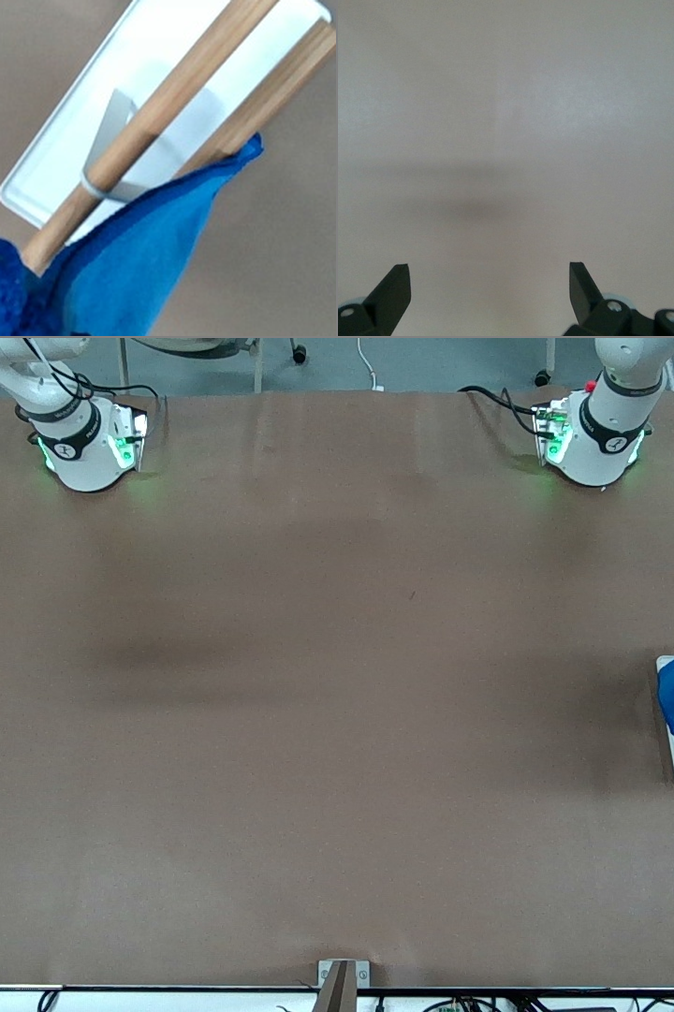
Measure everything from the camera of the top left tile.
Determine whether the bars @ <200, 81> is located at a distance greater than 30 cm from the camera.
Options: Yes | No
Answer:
No
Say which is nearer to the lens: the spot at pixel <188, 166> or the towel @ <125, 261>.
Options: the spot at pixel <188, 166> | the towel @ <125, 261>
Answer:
the towel @ <125, 261>
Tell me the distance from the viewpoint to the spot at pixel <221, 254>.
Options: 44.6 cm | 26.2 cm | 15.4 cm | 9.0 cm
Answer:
44.6 cm
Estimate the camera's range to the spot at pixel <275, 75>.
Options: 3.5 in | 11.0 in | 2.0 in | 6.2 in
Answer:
11.0 in
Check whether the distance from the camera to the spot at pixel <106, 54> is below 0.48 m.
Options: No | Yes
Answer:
Yes
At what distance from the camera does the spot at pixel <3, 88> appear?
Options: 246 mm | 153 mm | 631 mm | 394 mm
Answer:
394 mm
